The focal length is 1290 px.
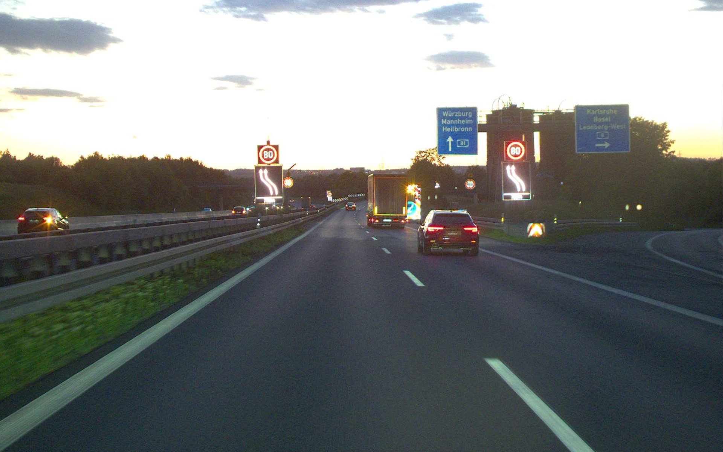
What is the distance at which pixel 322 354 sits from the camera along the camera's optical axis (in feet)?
43.5

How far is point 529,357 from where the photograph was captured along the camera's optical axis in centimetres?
1298

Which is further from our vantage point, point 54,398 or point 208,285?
point 208,285

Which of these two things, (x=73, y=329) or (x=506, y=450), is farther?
(x=73, y=329)

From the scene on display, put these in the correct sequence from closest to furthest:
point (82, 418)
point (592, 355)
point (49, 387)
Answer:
point (82, 418) → point (49, 387) → point (592, 355)

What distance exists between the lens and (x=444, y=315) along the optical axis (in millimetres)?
17918

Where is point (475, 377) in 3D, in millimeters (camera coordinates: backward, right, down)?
(-11559, 1014, 1344)

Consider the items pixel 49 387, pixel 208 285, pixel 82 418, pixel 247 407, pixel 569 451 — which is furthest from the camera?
pixel 208 285

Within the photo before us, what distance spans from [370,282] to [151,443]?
17.4m

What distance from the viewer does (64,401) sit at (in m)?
9.93

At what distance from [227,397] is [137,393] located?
0.73 meters

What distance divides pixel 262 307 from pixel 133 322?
3139 millimetres

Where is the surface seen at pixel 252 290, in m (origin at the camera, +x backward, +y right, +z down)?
(-22.97, -1.93, 1.13)

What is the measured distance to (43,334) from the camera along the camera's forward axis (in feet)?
44.4

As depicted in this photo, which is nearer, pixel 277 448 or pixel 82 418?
pixel 277 448

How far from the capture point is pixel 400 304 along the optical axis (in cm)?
2000

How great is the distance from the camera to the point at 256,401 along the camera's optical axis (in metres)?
10.0

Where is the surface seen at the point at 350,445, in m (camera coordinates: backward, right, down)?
(-8.24, -0.07, 1.39)

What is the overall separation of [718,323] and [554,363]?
5582 mm

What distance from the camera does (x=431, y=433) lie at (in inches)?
341

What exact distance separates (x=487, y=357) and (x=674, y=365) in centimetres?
184

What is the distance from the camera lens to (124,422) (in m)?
9.01

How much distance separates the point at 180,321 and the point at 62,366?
467cm
